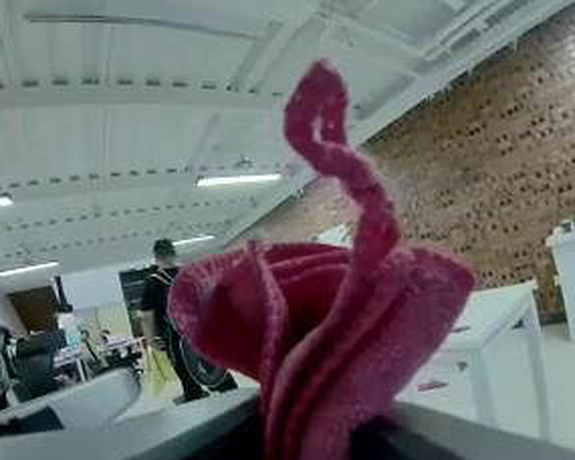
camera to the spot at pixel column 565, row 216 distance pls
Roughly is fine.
6 feet

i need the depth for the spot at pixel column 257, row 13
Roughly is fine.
5 feet

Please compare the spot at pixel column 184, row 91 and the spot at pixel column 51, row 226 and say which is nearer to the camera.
the spot at pixel column 184, row 91

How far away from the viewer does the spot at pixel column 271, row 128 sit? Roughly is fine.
12 feet

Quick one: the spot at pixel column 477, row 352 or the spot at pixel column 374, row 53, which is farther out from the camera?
the spot at pixel column 374, row 53

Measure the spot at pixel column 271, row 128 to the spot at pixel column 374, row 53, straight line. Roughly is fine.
5 feet

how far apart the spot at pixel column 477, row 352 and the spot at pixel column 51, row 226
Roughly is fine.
19 feet

